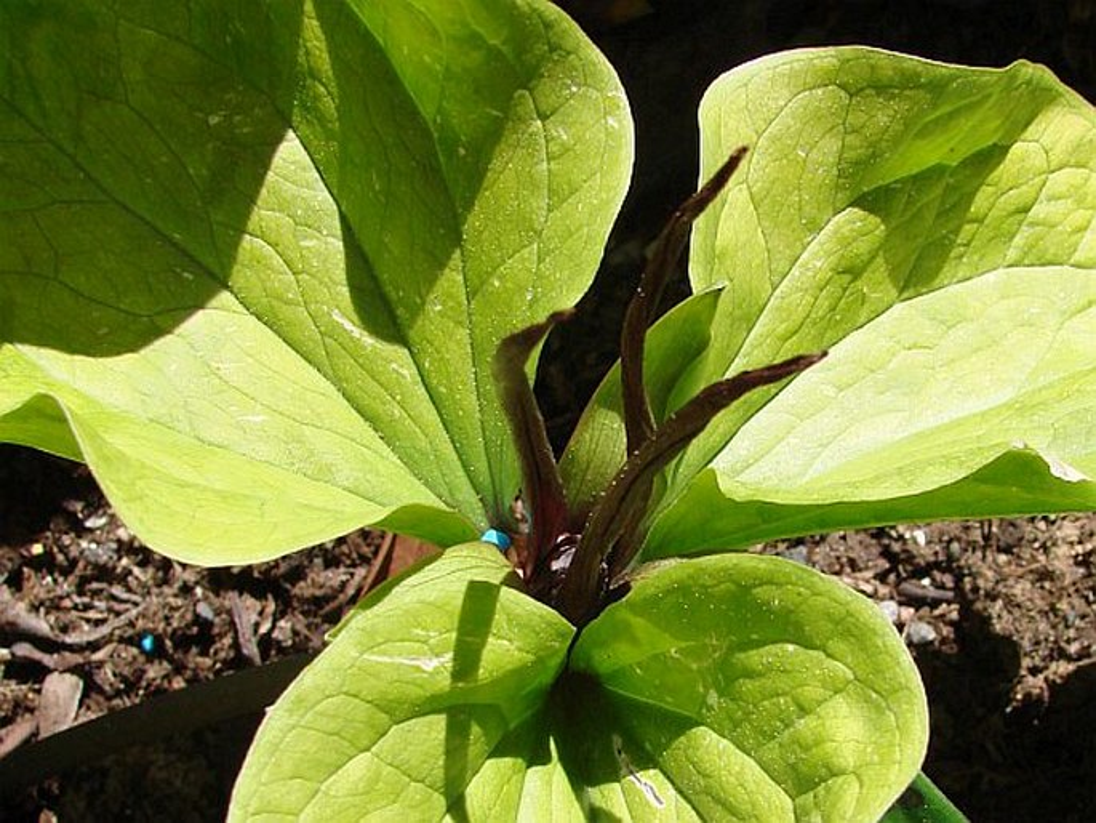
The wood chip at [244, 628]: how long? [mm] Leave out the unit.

16

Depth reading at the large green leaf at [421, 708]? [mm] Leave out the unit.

318

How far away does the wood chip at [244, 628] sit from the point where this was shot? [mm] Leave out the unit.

457

